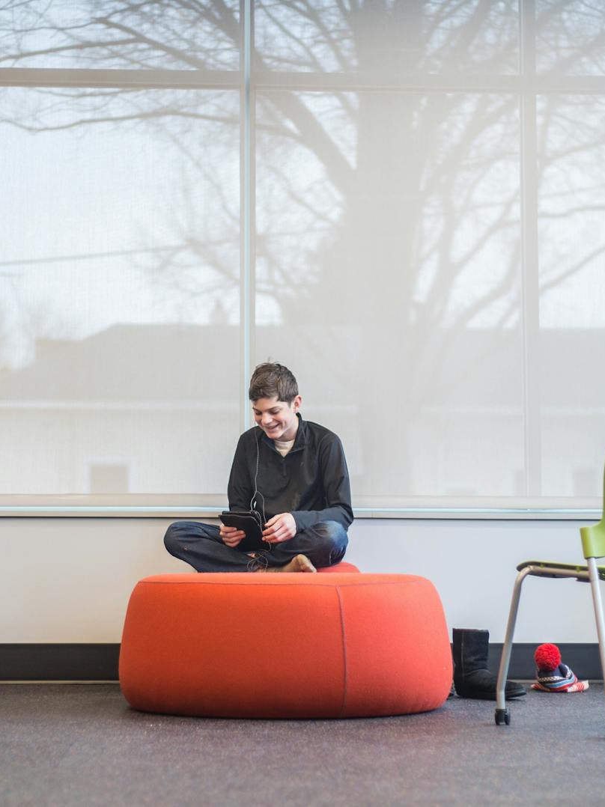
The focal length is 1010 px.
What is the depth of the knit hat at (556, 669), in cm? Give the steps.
Endpoints: (531, 685), (588, 685)
Actual size ~ 23.1 cm
Size in the image = 588 - 531 = 57 px
Depth = focal length * actual size / size in the image = 1010 * 23.1 / 57 = 409.3 cm
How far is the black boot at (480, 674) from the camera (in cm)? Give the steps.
Endpoints: (453, 689), (526, 689)
Actual size ~ 28.0 cm
Size in the image = 526 - 453 = 73 px
Depth = focal length * actual size / size in the image = 1010 * 28.0 / 73 = 387.4 cm
